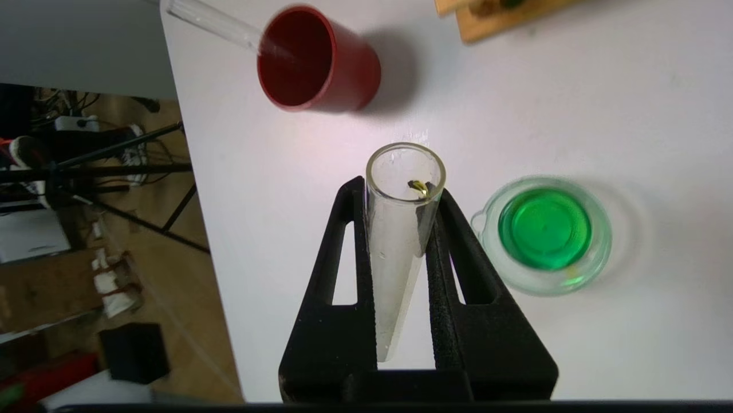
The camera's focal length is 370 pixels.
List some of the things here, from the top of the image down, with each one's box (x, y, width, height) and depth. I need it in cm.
red cup: [258, 5, 123, 107]; 35.6 cm
white power strip: [54, 115, 46, 17]; 206.3 cm
black tripod: [0, 122, 210, 132]; 113.8 cm
shoe: [117, 124, 31, 62]; 186.1 cm
shoe: [5, 135, 48, 74]; 125.1 cm
glass beaker: [471, 176, 141, 120]; 30.5 cm
cardboard box: [0, 250, 102, 82]; 188.8 cm
black box: [98, 323, 72, 61]; 196.3 cm

